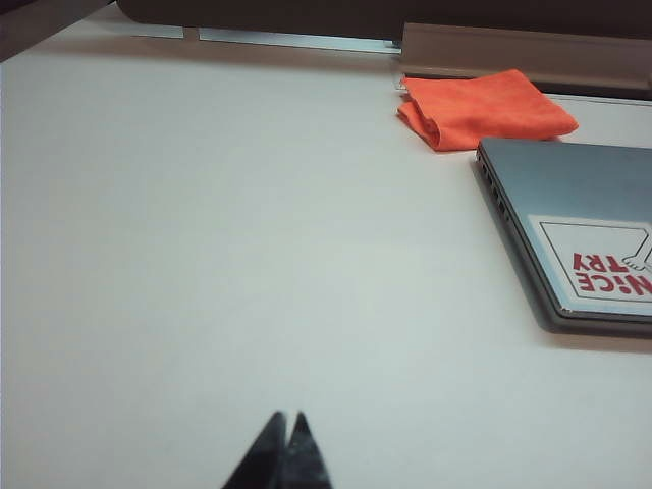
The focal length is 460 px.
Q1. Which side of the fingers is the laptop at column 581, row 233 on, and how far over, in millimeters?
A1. 181 mm right

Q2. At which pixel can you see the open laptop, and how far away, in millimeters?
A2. can't see any open laptop

